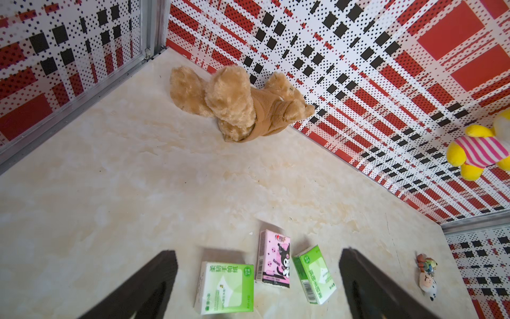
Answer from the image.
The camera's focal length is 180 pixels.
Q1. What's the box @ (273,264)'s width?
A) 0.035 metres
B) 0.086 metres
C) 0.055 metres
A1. C)

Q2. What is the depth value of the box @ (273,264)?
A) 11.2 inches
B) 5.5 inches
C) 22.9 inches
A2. A)

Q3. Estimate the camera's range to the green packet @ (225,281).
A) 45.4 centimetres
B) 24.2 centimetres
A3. B)

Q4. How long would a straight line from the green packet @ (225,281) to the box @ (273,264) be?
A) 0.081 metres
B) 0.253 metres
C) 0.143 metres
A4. A)

